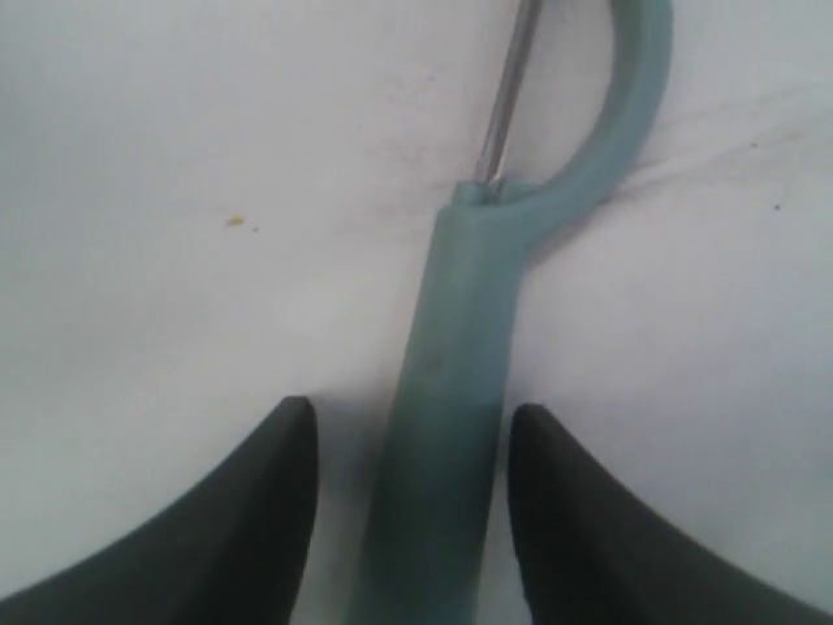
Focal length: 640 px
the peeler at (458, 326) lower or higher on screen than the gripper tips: higher
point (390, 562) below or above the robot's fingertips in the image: below
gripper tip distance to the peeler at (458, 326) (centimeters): 3
